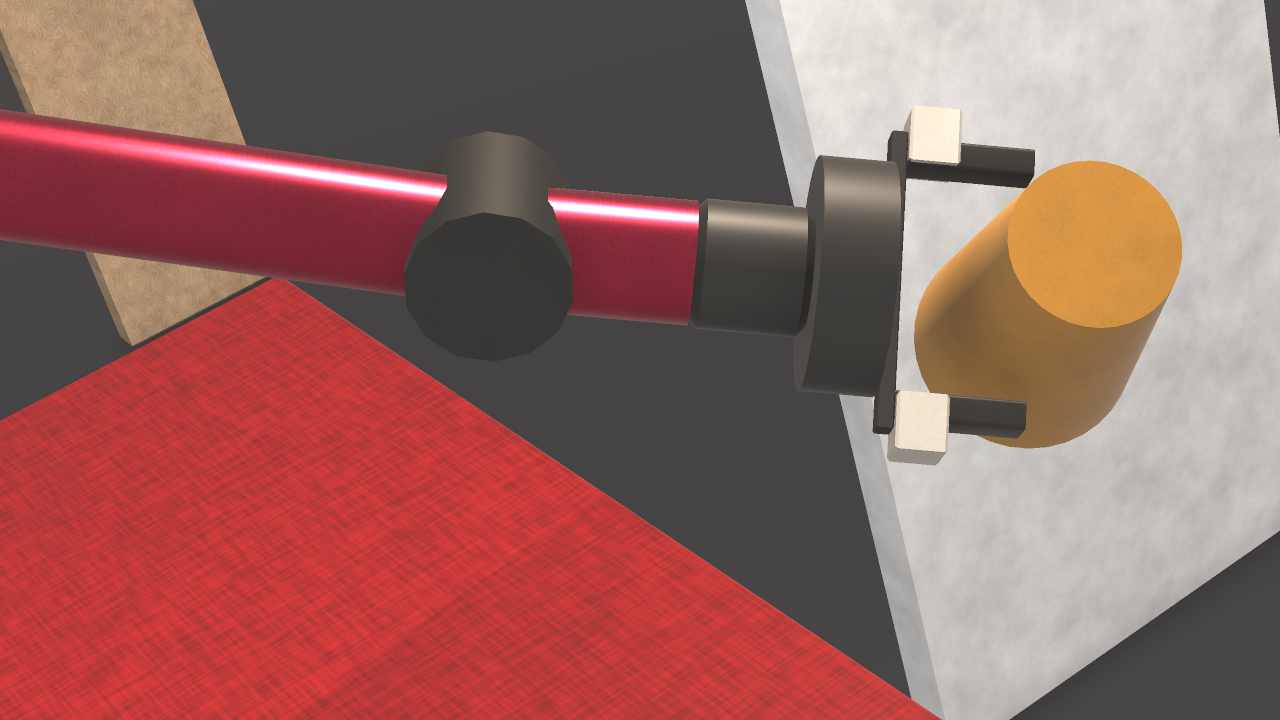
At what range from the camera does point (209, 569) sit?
56.78 inches

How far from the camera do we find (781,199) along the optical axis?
11.753 ft

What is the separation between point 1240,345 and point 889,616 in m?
0.499

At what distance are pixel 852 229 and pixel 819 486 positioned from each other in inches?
85.02

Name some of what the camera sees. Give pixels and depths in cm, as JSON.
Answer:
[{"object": "cup", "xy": [1053, 300], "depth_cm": 76.3}]

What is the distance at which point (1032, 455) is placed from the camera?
93.45 inches

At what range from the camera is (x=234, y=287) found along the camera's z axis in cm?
375.0

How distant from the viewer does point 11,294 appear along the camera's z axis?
395.7 cm

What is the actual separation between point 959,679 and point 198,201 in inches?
68.77

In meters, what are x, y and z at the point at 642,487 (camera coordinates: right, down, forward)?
(0.003, 0.162, 3.021)

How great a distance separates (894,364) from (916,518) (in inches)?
59.84

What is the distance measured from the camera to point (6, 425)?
166.0cm

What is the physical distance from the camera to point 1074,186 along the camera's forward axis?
0.774 m

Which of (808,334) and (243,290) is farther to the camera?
(243,290)

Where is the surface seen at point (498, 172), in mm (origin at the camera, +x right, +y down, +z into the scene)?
(-48, -63, 805)

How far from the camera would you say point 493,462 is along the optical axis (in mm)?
1466

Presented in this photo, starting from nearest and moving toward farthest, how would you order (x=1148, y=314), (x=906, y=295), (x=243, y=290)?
(x=1148, y=314) < (x=906, y=295) < (x=243, y=290)
